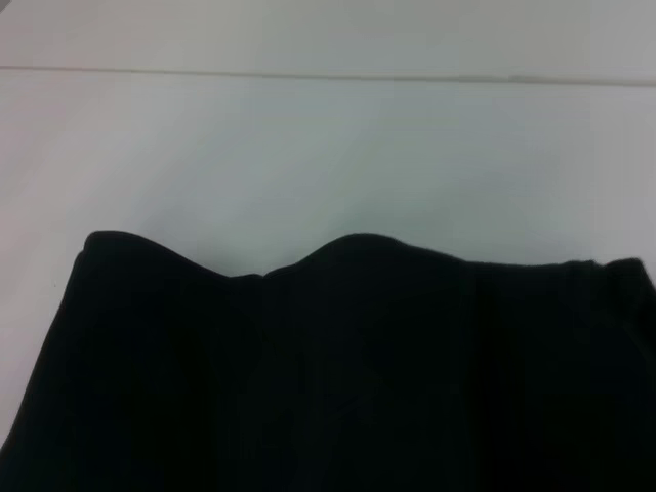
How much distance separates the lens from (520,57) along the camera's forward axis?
33.2 centimetres

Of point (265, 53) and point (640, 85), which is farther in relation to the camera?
point (265, 53)

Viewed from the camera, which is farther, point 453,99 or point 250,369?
point 453,99

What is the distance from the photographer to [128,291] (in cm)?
26.2

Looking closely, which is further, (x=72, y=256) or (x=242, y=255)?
(x=72, y=256)

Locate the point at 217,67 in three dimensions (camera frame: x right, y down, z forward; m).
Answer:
(-0.084, -0.130, 0.450)

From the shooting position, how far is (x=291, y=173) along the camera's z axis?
35.0 centimetres

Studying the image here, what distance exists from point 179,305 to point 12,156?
309mm

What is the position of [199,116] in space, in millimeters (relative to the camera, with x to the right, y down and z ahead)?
(-92, -89, 423)

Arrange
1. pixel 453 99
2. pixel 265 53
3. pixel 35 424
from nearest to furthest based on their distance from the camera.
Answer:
1. pixel 35 424
2. pixel 453 99
3. pixel 265 53

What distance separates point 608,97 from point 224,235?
0.204 m

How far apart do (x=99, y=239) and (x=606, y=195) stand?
218 mm

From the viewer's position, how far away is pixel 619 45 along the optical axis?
0.309 metres

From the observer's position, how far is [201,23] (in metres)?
0.500

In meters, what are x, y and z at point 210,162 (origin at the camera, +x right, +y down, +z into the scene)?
(-0.077, -0.053, 0.386)

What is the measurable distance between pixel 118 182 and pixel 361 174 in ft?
0.589

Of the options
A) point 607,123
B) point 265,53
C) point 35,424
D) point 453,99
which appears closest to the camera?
point 35,424

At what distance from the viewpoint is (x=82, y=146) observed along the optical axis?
462 mm

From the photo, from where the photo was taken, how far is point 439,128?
12.80 inches

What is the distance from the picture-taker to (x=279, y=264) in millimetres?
310

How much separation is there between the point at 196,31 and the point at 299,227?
0.254m

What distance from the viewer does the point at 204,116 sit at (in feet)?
1.378
